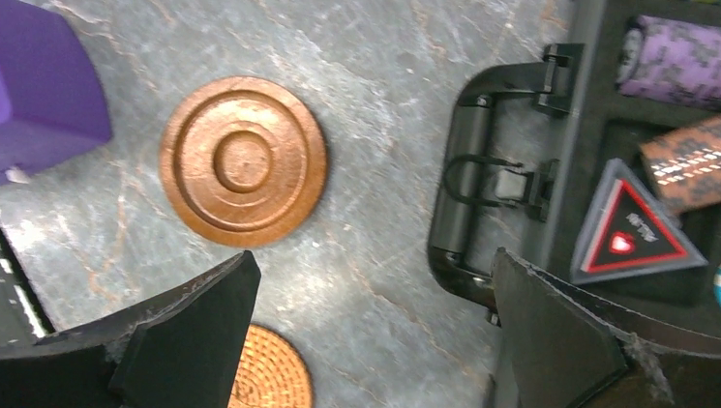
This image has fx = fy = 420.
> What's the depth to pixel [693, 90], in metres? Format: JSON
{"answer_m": 0.197}
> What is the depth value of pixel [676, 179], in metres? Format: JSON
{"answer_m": 0.190}
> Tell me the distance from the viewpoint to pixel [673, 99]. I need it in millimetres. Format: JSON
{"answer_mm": 205}
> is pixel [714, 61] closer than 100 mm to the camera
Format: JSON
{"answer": false}
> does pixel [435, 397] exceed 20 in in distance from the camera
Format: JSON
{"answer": false}
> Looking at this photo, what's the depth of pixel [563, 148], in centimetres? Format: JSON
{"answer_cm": 21.4}
